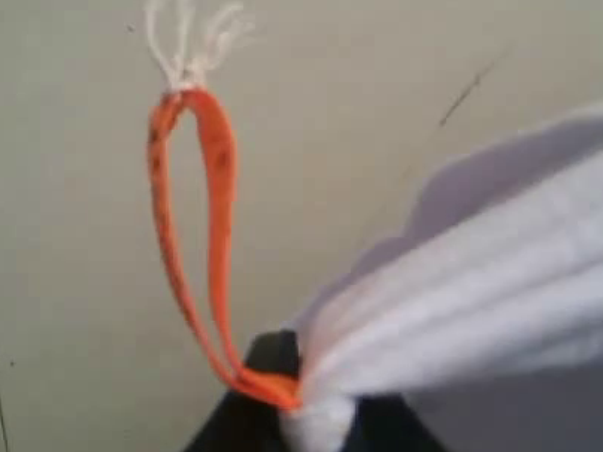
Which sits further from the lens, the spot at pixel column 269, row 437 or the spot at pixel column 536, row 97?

The spot at pixel column 536, row 97 lies farther out.

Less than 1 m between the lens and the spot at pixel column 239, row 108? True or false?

True.

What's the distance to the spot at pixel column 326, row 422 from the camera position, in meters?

About 0.091 m.

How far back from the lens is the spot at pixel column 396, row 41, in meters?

Roughly 0.471 m from the viewpoint.

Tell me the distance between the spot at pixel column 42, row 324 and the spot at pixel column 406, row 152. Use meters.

My estimate is 0.275 m.

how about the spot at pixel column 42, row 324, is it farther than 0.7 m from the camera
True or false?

False.

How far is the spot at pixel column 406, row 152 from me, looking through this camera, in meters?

0.455 m from the camera.

